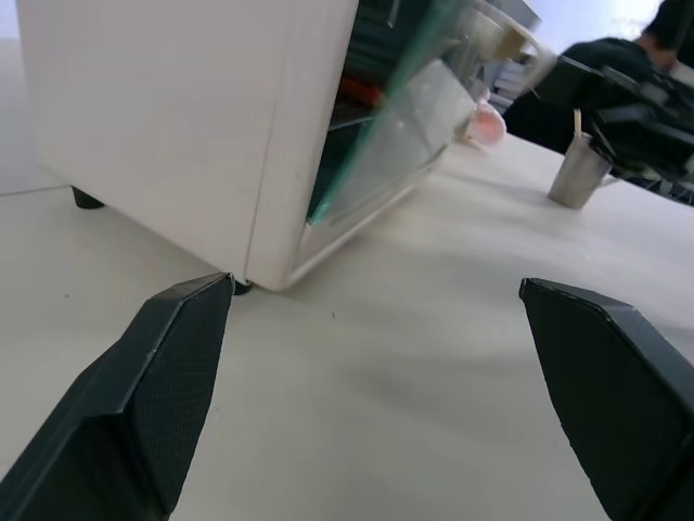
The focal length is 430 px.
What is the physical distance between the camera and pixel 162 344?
0.213ft

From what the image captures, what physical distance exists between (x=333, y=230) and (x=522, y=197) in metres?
0.327

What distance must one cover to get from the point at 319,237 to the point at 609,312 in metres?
0.154

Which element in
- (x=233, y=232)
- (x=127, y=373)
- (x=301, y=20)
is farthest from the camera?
(x=233, y=232)

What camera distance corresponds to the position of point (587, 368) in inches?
2.95

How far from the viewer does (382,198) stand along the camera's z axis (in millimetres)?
296

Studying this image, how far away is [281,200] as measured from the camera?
173mm

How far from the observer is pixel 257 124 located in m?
0.163

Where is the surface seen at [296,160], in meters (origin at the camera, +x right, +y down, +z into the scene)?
(-0.019, -0.039, 0.162)

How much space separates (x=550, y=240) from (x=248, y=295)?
30.1 cm

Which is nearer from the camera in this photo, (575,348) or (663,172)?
(575,348)

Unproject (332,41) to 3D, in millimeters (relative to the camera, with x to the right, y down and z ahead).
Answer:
(-5, -72, 138)

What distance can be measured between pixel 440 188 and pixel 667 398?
394 mm

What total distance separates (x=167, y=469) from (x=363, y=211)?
0.215 m

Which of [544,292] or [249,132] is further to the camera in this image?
[249,132]

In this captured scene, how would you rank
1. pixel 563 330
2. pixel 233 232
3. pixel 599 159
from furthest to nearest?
1. pixel 599 159
2. pixel 233 232
3. pixel 563 330

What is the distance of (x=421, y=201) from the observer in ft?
1.296

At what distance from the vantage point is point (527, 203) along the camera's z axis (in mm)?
464

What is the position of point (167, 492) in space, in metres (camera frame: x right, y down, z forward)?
(-0.028, 0.036, 0.066)

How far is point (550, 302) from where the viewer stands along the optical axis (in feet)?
0.294

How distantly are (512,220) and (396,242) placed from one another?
0.160 metres

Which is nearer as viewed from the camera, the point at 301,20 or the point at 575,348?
the point at 575,348

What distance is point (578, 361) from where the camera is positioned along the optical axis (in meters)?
0.078
